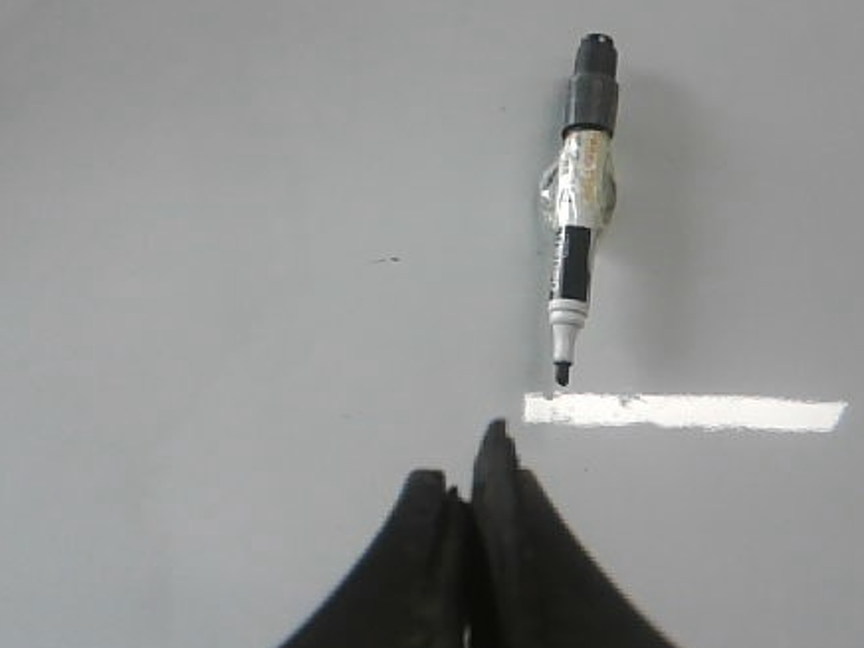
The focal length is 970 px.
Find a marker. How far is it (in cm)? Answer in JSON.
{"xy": [577, 199], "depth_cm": 35.8}
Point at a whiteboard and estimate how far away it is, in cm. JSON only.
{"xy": [137, 181], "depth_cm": 38.5}
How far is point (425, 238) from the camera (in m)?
0.38
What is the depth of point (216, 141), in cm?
38.8
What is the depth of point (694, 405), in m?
0.37
